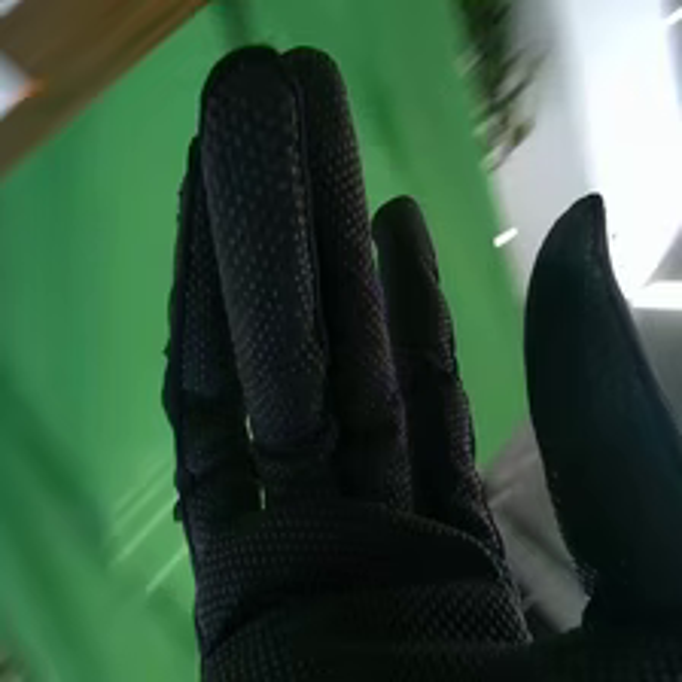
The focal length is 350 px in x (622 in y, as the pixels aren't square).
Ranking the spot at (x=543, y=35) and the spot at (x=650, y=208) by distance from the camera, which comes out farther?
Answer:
the spot at (x=650, y=208)
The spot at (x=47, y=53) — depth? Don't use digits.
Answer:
twenty-eight centimetres
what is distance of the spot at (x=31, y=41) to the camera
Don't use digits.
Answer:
twenty-seven centimetres
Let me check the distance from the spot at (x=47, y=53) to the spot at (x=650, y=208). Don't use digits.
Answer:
four hundred seventy centimetres
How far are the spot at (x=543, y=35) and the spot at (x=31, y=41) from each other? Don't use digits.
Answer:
three hundred sixty-seven centimetres
